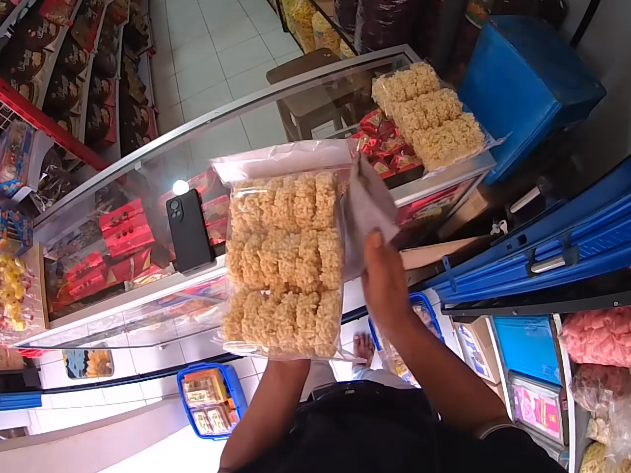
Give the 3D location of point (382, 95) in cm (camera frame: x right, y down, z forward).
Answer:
(13.4, -27.1, 52.9)

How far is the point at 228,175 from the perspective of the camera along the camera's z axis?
0.383 meters

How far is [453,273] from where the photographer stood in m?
0.970

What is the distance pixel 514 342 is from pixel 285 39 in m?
2.641

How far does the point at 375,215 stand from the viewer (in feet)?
0.996

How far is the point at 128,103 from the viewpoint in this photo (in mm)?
1820

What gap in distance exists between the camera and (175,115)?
209.3 centimetres

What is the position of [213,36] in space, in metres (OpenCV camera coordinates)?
(-0.961, -1.970, 2.363)

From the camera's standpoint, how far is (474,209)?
75.5 cm

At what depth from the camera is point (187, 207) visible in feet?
1.847

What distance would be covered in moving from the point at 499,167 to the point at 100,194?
4.654ft

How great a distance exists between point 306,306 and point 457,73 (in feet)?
2.867

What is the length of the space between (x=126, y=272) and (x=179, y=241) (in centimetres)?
17.3

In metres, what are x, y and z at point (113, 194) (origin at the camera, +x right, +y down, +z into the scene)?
(-0.892, -0.184, 1.114)

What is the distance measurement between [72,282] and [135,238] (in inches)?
9.57

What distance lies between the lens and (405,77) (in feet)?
1.674

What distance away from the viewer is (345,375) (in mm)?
1442

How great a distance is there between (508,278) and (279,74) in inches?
37.13
